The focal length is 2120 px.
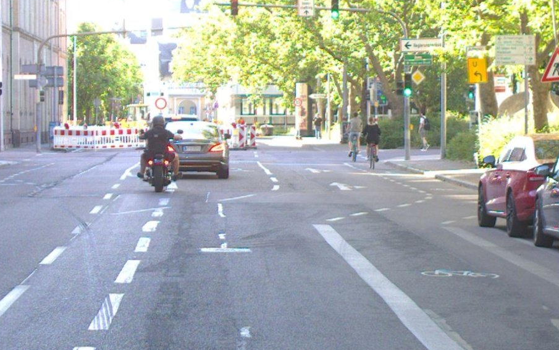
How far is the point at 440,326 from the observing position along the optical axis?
16200mm

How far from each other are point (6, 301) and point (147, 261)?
16.9ft

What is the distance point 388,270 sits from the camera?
2185cm

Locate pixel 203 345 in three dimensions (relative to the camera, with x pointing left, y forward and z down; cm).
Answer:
(53, 1483, 118)

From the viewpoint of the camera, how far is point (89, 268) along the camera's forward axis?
2202cm

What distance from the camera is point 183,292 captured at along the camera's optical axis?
19.0 m

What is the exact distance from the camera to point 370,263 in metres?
23.1

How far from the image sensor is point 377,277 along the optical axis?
20862 millimetres

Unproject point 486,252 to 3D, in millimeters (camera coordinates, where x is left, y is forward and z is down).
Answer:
(-2488, 25515, 925)

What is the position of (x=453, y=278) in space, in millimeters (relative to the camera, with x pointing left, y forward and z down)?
(-1754, 21406, 1034)

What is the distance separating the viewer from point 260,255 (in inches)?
951

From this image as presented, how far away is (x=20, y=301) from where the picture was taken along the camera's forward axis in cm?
1798

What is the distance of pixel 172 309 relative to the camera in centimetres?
1744
